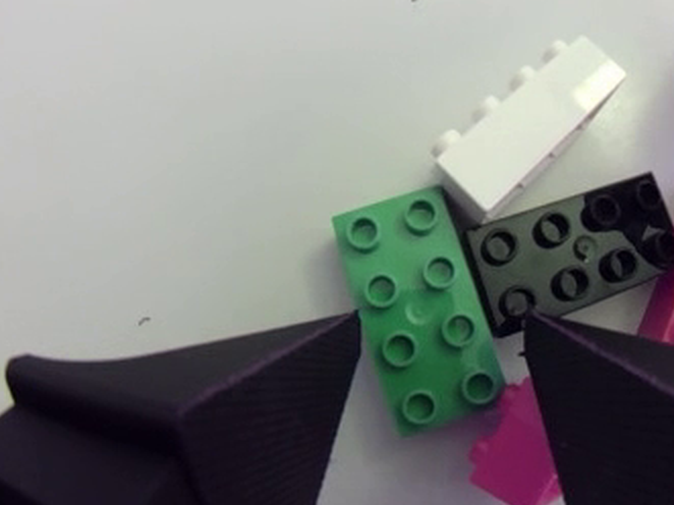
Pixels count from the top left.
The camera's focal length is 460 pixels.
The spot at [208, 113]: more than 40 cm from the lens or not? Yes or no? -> No.
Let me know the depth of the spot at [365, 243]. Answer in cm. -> 12.5 cm.
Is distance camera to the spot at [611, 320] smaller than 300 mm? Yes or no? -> Yes.
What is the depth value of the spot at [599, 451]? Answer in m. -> 0.075 m.
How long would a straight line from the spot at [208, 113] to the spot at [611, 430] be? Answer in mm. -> 158 mm.
